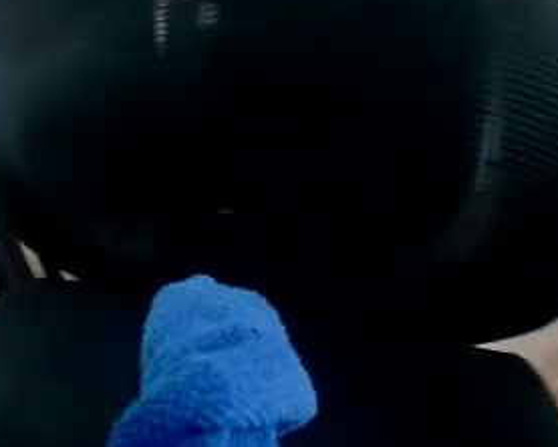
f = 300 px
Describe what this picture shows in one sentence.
A fuzzy blue cloth-like item is in front of a large, smooth black surface that looks like part of a chair.
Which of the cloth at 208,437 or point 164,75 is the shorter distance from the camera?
Between the cloth at 208,437 and point 164,75, the one more in the foreground is the cloth at 208,437.
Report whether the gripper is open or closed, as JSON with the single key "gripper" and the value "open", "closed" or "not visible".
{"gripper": "not visible"}
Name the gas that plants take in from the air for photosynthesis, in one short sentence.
Plants take in carbon dioxide for photosynthesis.
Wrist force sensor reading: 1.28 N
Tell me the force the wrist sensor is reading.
The wrist force sensor reads 1.28 N.
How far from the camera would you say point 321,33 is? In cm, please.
The estimated depth of point 321,33 from the camera is 14.5 cm.
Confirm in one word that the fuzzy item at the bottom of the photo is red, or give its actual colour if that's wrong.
Blue
